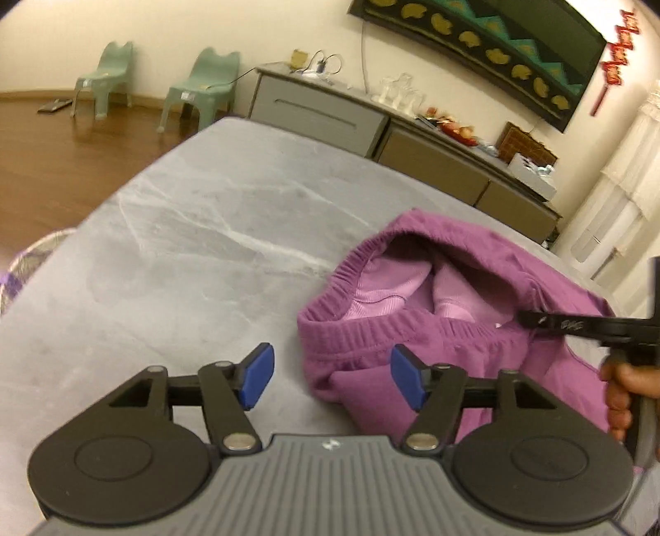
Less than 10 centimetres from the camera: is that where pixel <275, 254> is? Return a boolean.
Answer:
False
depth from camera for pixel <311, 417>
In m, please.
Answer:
~0.172 metres
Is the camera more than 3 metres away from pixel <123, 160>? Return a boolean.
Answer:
False
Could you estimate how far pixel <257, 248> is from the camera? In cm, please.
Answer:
~26.3 centimetres
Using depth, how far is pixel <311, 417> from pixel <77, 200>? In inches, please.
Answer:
~47.1 inches
